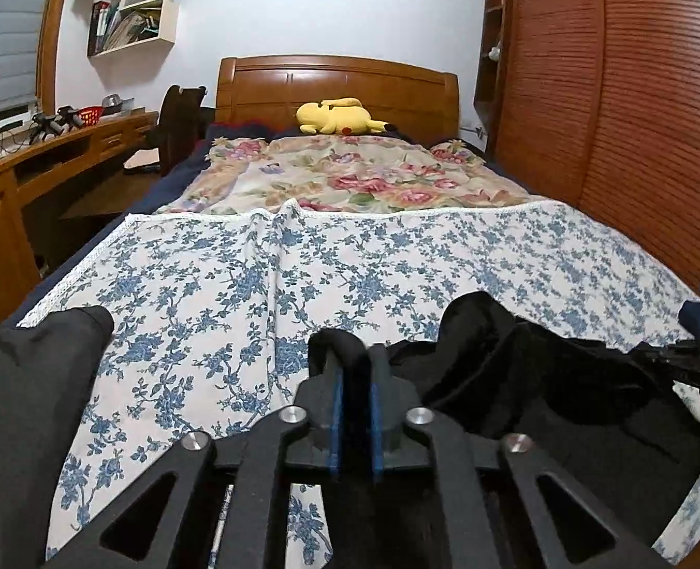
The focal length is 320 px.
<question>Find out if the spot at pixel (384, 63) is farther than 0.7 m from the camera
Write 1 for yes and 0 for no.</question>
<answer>1</answer>
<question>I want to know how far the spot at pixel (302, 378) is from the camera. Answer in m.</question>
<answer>0.31 m</answer>
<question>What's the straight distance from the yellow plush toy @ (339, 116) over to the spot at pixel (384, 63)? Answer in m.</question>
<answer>0.49 m</answer>
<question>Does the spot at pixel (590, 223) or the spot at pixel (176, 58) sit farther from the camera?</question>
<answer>The spot at pixel (176, 58)</answer>
